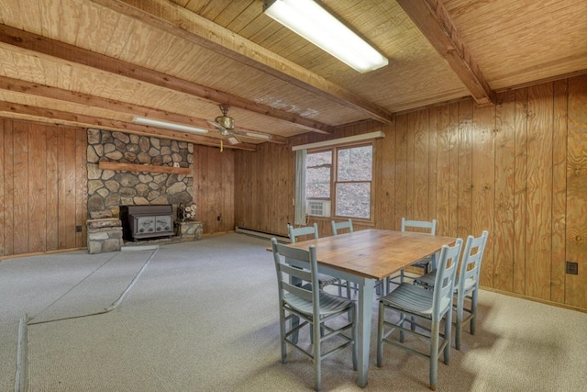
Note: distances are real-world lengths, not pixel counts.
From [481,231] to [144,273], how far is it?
4713 mm

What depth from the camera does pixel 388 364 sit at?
1.88 metres

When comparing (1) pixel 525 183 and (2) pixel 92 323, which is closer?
(2) pixel 92 323

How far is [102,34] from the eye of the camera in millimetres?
2105

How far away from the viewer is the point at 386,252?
6.84 feet

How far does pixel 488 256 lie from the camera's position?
331 cm

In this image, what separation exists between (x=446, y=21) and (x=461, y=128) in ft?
6.76

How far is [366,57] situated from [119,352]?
3.16 m

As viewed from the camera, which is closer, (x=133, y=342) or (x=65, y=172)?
(x=133, y=342)

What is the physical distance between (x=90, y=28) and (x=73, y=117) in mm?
3167

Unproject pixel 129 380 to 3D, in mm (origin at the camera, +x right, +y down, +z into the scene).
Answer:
(-1062, 1196, 1685)

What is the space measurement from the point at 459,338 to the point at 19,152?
7051 mm

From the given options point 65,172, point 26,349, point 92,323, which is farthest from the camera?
point 65,172

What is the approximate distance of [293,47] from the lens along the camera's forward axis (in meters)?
2.26

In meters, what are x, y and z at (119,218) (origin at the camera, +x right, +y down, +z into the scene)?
(-3.76, 0.48, 5.62)

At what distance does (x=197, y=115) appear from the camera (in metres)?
4.43

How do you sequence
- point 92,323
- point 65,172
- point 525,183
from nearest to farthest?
1. point 92,323
2. point 525,183
3. point 65,172

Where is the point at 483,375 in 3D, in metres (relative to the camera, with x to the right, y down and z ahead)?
(1.29, 1.22, 1.77)

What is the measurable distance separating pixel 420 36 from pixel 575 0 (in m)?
0.91

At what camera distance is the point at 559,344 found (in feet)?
6.95

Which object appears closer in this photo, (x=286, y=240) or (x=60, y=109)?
(x=60, y=109)

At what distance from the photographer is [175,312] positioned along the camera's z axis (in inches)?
104

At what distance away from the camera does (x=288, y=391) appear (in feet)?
5.29
